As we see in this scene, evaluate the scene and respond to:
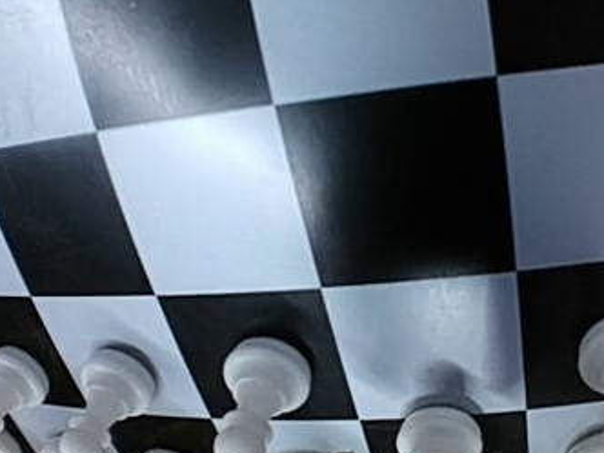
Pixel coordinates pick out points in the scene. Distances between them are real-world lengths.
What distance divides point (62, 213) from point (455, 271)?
0.069 metres

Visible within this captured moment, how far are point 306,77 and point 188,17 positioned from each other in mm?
19

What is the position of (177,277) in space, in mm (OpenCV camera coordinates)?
(-22, 9, 108)

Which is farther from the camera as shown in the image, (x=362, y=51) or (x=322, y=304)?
(x=322, y=304)

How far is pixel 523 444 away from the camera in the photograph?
0.110 metres

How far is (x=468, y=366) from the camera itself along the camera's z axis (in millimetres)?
103

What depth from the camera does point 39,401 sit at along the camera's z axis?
0.132m

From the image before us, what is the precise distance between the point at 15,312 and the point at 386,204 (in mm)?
86

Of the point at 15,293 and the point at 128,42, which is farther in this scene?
the point at 15,293

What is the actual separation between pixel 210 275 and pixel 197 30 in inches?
1.64

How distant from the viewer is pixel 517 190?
0.278ft

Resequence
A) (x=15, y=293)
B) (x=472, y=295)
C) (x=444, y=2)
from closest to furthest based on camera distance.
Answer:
(x=444, y=2), (x=472, y=295), (x=15, y=293)

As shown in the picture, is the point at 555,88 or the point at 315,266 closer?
the point at 555,88

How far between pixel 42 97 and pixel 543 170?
8.0 centimetres

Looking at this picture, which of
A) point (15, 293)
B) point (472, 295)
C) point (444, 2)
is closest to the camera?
point (444, 2)

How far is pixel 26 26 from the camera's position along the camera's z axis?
0.091 m

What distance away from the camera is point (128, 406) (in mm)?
118

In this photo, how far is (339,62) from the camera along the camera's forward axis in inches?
3.22

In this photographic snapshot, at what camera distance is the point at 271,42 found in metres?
0.083

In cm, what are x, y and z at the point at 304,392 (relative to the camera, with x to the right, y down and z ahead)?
(0.0, 2.9, 10.8)

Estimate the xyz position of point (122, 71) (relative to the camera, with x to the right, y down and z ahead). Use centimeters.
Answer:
(-2.8, -2.3, 9.1)

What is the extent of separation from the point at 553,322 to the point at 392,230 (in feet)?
0.103

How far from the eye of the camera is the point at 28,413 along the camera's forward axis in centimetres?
14.4
